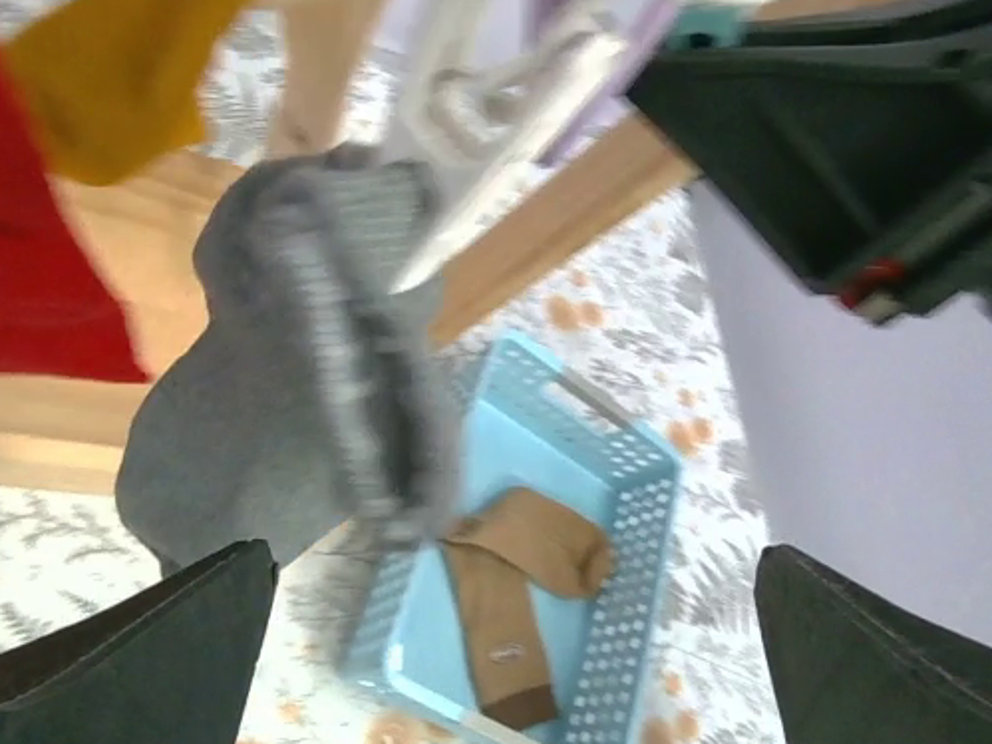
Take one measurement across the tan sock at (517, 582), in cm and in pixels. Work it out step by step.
Real size ≈ 17.2 cm
Opposite edges: (475, 692), (549, 501)
Size in the image = sqrt((549 - 475)^2 + (692 - 501)^2) = 205 px
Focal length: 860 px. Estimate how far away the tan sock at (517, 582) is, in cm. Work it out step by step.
Depth = focal length * real size / size in the image = 860 * 17.2 / 205 = 72.2 cm
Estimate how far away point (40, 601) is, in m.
0.490
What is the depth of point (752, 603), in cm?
88.2
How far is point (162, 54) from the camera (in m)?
0.376
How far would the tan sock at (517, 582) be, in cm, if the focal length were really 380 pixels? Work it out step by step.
Depth = focal length * real size / size in the image = 380 * 17.2 / 205 = 31.9 cm
